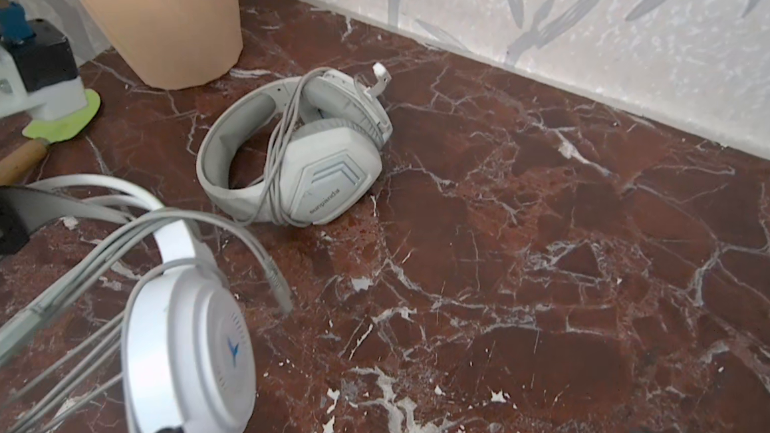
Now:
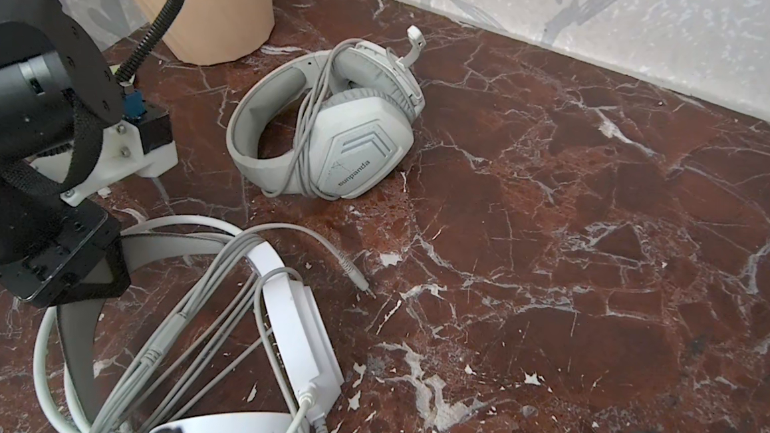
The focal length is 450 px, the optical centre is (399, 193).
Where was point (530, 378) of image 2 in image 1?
[497, 396]
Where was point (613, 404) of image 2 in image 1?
[573, 417]
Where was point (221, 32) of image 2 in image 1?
[189, 58]
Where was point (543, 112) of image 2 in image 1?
[506, 133]
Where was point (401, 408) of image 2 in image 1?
[374, 432]
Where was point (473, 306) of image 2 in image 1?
[441, 328]
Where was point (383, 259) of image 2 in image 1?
[354, 283]
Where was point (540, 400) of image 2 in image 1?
[506, 417]
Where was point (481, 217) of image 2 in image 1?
[449, 239]
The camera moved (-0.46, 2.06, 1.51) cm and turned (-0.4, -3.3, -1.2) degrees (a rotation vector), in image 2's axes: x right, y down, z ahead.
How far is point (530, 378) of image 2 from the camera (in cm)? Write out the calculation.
Match in image 1: (497, 396)
Lens distortion: small, but non-square pixels can throw off triangulation
Depth by eye ≈ 35.9 cm
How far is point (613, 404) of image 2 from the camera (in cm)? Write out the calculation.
Match in image 1: (573, 417)
Lens distortion: small, but non-square pixels can throw off triangulation
Depth by eye ≈ 34.5 cm
